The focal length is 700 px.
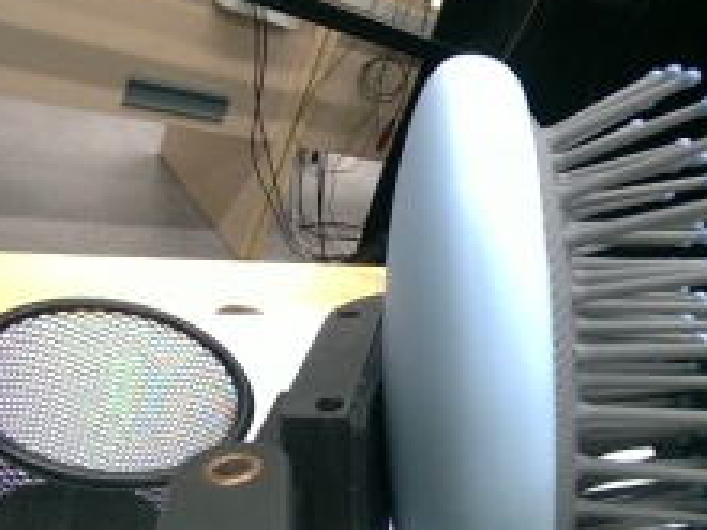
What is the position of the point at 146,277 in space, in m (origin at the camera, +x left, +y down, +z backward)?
(0.139, 0.010, -0.504)

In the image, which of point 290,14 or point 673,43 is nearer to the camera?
point 290,14

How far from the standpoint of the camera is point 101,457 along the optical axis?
0.256 meters

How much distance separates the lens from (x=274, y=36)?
4.976ft

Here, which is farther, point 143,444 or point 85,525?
point 143,444

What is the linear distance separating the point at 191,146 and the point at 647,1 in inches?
49.32

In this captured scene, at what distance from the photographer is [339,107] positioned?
170.7 centimetres

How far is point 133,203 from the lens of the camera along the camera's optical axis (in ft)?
6.179

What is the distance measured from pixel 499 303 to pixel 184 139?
209.2cm

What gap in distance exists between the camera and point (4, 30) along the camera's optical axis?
1.313m

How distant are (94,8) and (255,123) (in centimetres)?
39.0

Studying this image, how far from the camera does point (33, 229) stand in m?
1.623

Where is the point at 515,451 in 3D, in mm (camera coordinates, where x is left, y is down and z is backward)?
(-16, 18, -66)

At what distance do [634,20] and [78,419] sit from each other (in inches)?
54.39

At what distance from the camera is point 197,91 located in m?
1.532

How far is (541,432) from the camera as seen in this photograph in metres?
0.066

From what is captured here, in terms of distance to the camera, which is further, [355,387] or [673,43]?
[673,43]

